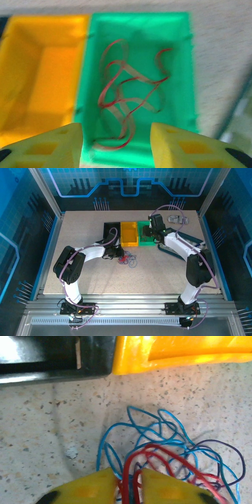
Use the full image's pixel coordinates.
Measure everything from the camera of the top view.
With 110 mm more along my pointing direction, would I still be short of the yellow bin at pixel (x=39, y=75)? Yes.
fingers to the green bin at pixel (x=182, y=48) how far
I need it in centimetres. Roughly 12.8 cm.
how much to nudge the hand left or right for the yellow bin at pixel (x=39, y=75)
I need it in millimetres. Left: 127 mm.
